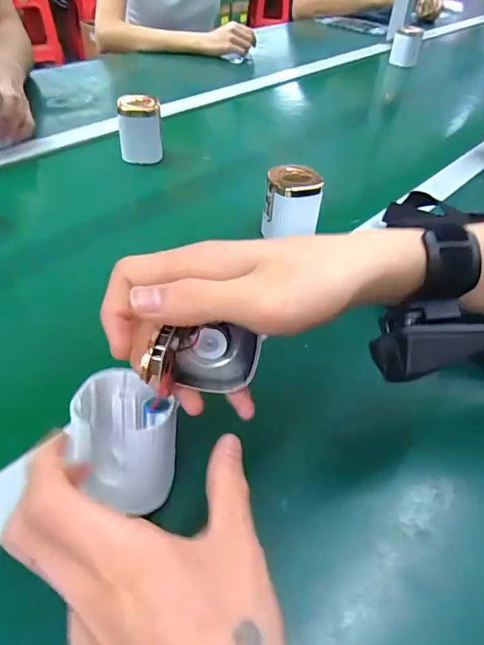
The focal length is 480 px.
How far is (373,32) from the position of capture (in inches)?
49.81

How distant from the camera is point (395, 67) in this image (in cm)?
106.5

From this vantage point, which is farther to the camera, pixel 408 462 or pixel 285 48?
pixel 285 48

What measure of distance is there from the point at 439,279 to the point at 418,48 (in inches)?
39.14

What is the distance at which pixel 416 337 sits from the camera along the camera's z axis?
260 millimetres

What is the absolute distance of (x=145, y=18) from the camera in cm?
118.0

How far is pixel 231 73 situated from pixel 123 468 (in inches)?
39.12

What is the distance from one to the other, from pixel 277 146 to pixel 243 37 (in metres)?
0.229

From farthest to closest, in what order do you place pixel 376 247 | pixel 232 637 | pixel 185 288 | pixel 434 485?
1. pixel 434 485
2. pixel 376 247
3. pixel 185 288
4. pixel 232 637

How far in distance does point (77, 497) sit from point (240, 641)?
3.35 inches

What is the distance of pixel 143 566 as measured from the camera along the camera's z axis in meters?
0.188

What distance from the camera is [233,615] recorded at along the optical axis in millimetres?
187

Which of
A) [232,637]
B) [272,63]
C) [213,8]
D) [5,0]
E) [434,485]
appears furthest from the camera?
[213,8]

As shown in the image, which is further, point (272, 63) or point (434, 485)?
point (272, 63)

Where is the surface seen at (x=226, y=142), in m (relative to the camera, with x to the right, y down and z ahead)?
(-0.032, -0.378, 0.999)

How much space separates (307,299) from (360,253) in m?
0.043

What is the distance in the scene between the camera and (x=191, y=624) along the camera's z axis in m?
0.183

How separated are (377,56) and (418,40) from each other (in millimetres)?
107

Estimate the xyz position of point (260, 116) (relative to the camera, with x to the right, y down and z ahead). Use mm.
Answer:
(37, -422, 974)

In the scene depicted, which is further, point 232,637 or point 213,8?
point 213,8

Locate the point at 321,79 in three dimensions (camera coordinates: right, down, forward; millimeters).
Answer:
(165, -504, 987)

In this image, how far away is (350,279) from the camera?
0.756 ft

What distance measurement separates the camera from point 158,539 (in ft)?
0.647
